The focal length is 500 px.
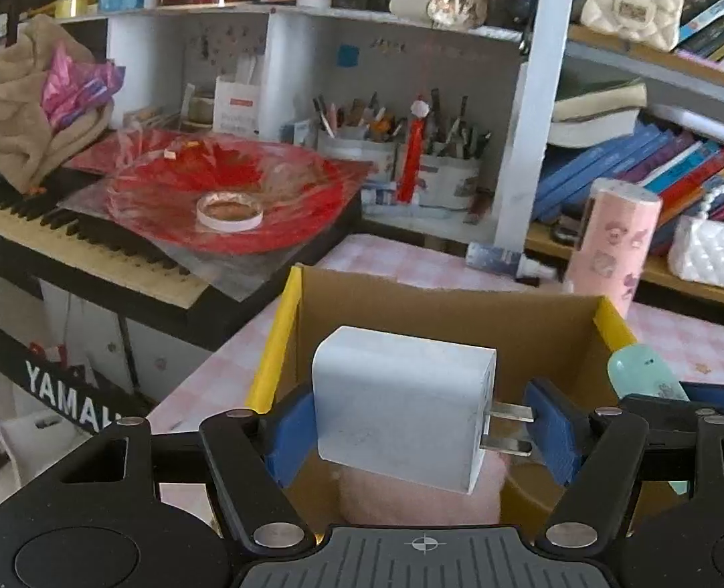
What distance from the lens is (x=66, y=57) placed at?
0.773m

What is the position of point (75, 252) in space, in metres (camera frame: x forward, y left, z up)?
(0.556, 0.364, 0.047)

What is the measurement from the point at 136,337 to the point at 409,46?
2.945ft

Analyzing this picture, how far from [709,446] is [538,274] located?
1.857 ft

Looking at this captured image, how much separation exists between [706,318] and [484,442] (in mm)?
658

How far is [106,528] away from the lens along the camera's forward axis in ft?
0.199

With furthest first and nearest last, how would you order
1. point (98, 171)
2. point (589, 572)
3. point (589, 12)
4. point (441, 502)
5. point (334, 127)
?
point (334, 127)
point (98, 171)
point (589, 12)
point (441, 502)
point (589, 572)

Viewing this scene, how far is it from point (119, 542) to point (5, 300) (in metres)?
2.088

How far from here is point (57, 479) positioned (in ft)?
0.235

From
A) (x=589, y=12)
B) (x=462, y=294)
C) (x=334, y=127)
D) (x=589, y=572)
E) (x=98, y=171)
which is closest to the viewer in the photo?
(x=589, y=572)

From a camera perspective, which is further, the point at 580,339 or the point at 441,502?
the point at 580,339

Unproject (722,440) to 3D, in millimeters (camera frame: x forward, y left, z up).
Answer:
(73, -67, -29)

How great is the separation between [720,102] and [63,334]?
1.539 metres

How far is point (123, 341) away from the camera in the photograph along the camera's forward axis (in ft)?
3.705

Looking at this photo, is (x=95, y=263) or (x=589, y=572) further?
(x=95, y=263)

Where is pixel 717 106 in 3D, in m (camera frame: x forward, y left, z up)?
(0.571, -0.528, 0.282)

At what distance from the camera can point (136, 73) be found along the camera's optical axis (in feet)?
2.932

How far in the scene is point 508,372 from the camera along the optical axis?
38.0 centimetres

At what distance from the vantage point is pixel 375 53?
877 mm

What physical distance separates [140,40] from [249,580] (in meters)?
1.079

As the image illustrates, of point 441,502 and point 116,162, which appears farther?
point 116,162

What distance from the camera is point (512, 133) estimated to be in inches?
23.46

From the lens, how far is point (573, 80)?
631 mm
